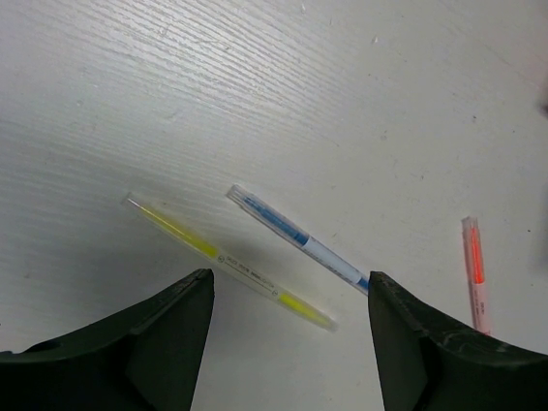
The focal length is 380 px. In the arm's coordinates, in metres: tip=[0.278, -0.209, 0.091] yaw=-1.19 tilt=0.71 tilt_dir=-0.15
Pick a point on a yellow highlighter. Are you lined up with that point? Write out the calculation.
Yellow highlighter: pixel (220, 259)
Spot straight below the gripper: (239, 230)
Error right in the picture ~ -0.012 m
Error up in the picture ~ -0.016 m
Picture right, in the arm's axes = (cos(yaw), sin(yaw)) = (cos(-1.19), sin(-1.19)) = (0.372, -0.928)
Picture up, in the arm's axes = (-sin(yaw), cos(yaw)) = (0.928, 0.372)
Move = error right * picture right + error up * picture up = -0.012 * (0.372, -0.928) + (-0.016) * (0.928, 0.372) = (-0.019, 0.005) m
Target = tip + move = (0.278, -0.209) + (-0.019, 0.005) = (0.259, -0.204) m
Distance to move = sqrt((-0.019)**2 + 0.005**2) = 0.01965 m
Lined up (within 0.02 m)? 0.01965 < 0.02, so yes
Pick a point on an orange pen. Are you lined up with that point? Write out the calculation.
Orange pen: pixel (474, 261)
Spot straight below the gripper: (239, 230)
Error right in the picture ~ 0.177 m
Error up in the picture ~ -0.041 m
Picture right, in the arm's axes = (cos(yaw), sin(yaw)) = (cos(-1.19), sin(-1.19)) = (0.372, -0.928)
Picture up, in the arm's axes = (-sin(yaw), cos(yaw)) = (0.928, 0.372)
Move = error right * picture right + error up * picture up = 0.177 * (0.372, -0.928) + (-0.041) * (0.928, 0.372) = (0.028, -0.180) m
Target = tip + move = (0.278, -0.209) + (0.028, -0.180) = (0.306, -0.389) m
Distance to move = sqrt(0.028**2 + (-0.180)**2) = 0.182 m
Lined up (within 0.02 m)? 0.182 >= 0.02, so no
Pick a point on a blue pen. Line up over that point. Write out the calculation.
Blue pen: pixel (281, 225)
Spot straight below the gripper: (239, 230)
Error right in the picture ~ 0.025 m
Error up in the picture ~ 0.001 m
Picture right, in the arm's axes = (cos(yaw), sin(yaw)) = (cos(-1.19), sin(-1.19)) = (0.372, -0.928)
Picture up, in the arm's axes = (-sin(yaw), cos(yaw)) = (0.928, 0.372)
Move = error right * picture right + error up * picture up = 0.025 * (0.372, -0.928) + 0.001 * (0.928, 0.372) = (0.010, -0.023) m
Target = tip + move = (0.278, -0.209) + (0.010, -0.023) = (0.288, -0.232) m
Distance to move = sqrt(0.010**2 + (-0.023)**2) = 0.025 m
Lined up to begin with (within 0.02 m)? 0.025 >= 0.02, so no
